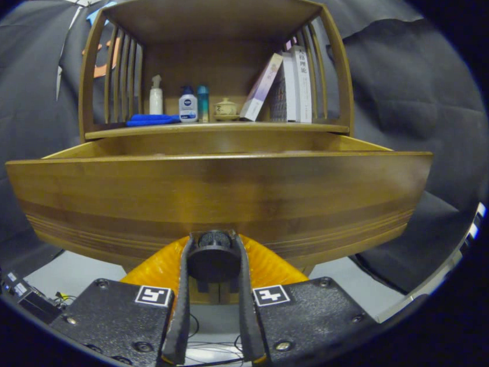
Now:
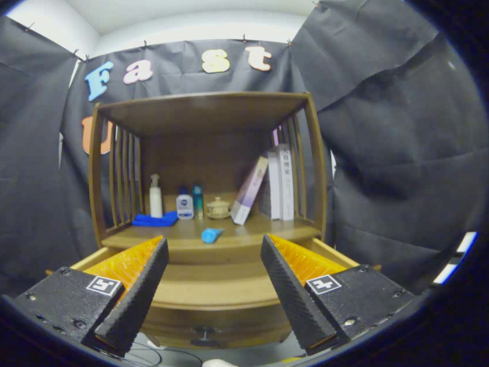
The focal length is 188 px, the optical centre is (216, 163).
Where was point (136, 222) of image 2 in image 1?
[131, 122]
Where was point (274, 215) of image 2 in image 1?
[290, 116]
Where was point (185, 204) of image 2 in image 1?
[189, 104]
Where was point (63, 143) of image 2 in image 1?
[62, 75]
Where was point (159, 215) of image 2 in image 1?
[159, 113]
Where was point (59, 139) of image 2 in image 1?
[58, 73]
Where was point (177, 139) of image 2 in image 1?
[183, 44]
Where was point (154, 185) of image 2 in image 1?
[155, 87]
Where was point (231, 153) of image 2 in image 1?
[241, 58]
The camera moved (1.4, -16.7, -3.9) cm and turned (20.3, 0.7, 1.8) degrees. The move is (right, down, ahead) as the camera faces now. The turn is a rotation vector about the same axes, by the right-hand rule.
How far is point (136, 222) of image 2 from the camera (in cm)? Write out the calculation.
Same point in image 1: (131, 122)
Lens distortion: too large to triangulate
Depth by eye: about 54.5 cm
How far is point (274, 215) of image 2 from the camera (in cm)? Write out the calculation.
Same point in image 1: (290, 116)
Lens distortion: too large to triangulate
Depth by eye: about 55.6 cm
